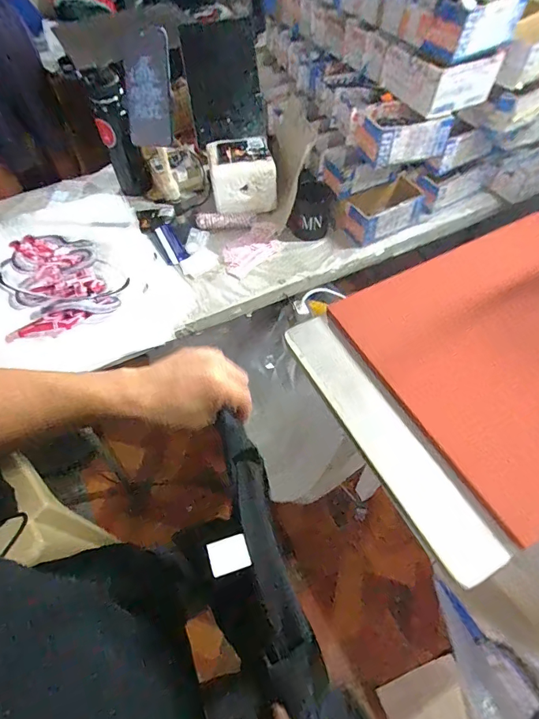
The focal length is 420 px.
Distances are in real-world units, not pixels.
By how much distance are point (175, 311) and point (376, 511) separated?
88.8 centimetres

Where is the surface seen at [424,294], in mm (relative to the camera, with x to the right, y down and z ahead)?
(242, -102, 656)

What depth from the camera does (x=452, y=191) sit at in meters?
0.97

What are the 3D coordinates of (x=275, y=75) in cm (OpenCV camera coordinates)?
(1.6, -75.1, 110.9)

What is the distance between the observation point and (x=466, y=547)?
48.0 cm

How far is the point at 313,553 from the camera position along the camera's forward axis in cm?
128.9

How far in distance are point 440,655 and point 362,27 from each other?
1505 mm

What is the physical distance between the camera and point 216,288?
88.6cm

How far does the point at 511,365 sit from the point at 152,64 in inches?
29.25

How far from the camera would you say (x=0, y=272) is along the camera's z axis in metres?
0.90

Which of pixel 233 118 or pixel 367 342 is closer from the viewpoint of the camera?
pixel 367 342

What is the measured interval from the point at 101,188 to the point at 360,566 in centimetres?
131.8

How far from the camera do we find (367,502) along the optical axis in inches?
51.25

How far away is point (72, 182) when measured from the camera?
1.13m

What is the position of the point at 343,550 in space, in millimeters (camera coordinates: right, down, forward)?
(227, 586, 1287)

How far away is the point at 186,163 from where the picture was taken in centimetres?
107.2

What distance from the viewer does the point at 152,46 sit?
2.126ft

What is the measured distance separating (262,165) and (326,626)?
4.102ft

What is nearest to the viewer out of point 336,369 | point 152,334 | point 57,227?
point 336,369

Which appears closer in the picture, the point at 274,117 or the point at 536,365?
the point at 536,365

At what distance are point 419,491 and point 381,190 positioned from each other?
700 mm

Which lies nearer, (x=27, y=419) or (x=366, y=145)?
(x=27, y=419)

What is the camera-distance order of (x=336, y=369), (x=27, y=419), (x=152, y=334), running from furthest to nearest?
1. (x=152, y=334)
2. (x=336, y=369)
3. (x=27, y=419)
